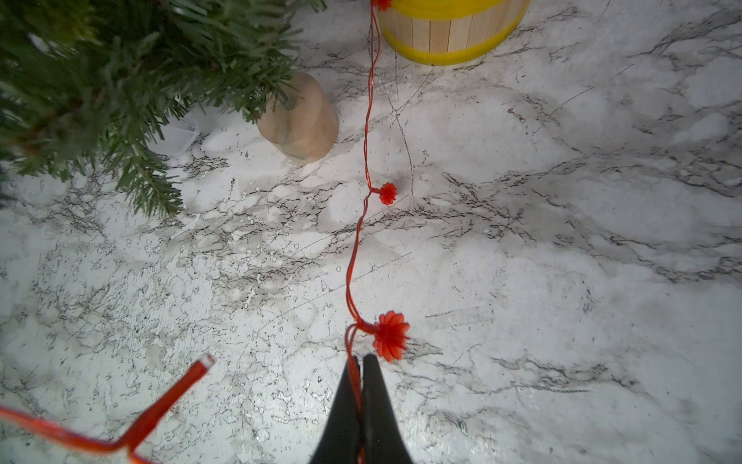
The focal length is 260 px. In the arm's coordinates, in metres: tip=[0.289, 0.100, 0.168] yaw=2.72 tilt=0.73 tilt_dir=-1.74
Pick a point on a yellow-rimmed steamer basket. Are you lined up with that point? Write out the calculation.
Yellow-rimmed steamer basket: pixel (434, 31)
Going straight down, the gripper lands at: (377, 353)
Error right in the picture: about 0.043 m
Error up in the picture: about 0.248 m
Picture right, in the arm's axes = (cos(yaw), sin(yaw)) = (cos(2.72), sin(2.72)) = (-0.912, 0.409)
Picture up, in the arm's axes = (-sin(yaw), cos(yaw)) = (-0.409, -0.912)
Move = error right * picture right + error up * picture up = 0.043 * (-0.912, 0.409) + 0.248 * (-0.409, -0.912) = (-0.141, -0.209) m
Target = tip + move = (0.289, 0.100) + (-0.141, -0.209) = (0.148, -0.109) m
Length of the move = sqrt((-0.141)^2 + (-0.209)^2) = 0.252 m
Lined up (within 0.02 m)? 0.252 >= 0.02, so no
